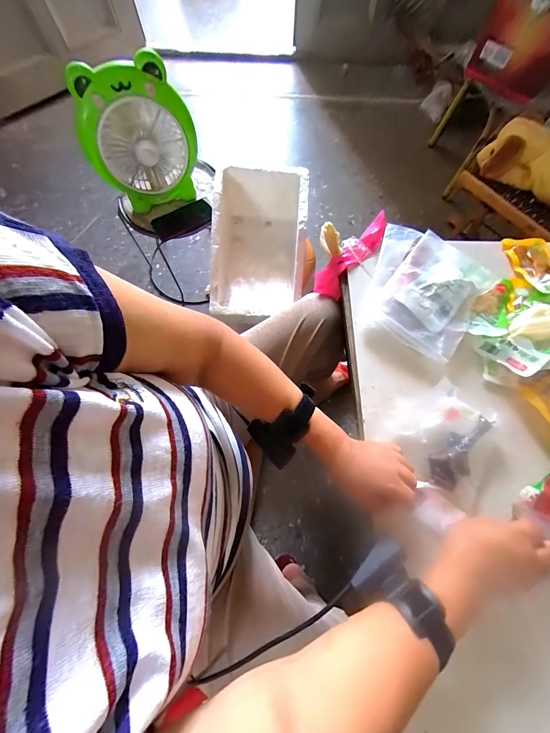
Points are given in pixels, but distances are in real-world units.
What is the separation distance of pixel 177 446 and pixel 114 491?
55 millimetres

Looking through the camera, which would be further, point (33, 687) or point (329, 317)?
point (329, 317)

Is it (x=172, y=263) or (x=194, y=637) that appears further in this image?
(x=172, y=263)

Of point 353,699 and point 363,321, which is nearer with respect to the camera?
point 353,699

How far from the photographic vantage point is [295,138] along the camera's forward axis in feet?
4.53

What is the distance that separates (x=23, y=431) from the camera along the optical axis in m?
0.14

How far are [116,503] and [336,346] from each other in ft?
1.34

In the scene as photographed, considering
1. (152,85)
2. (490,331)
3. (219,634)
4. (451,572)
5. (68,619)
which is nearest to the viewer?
(68,619)

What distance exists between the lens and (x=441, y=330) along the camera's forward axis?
1.347 feet

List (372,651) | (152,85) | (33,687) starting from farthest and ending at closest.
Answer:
(152,85), (372,651), (33,687)

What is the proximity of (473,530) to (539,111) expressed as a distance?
132.0 centimetres

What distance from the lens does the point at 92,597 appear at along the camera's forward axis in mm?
161

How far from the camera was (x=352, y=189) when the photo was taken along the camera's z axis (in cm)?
116.1

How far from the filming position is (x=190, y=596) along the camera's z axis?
20.5 centimetres

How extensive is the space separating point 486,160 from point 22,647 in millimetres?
1191

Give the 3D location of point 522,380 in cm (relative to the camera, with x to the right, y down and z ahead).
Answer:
(36.4, 2.1, 40.5)

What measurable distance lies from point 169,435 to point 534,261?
24.37 inches

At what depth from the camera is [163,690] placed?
16.5 cm

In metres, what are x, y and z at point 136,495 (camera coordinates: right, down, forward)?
(-0.092, 0.086, 0.183)

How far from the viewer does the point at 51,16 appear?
1072 mm

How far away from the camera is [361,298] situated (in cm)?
44.1

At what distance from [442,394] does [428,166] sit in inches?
60.93

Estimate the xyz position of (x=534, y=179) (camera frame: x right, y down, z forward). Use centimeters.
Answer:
(68.6, -49.6, 72.8)
